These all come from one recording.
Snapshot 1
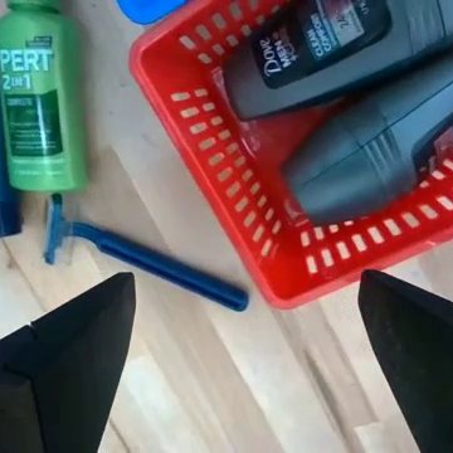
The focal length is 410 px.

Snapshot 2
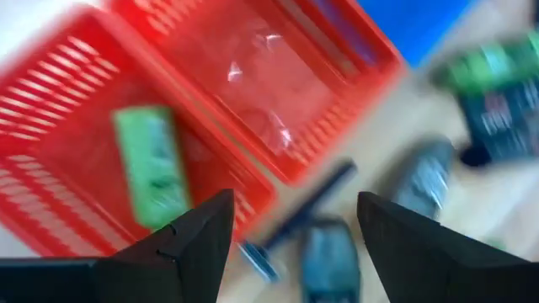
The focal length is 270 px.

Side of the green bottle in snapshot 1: left.
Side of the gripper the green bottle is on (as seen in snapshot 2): right
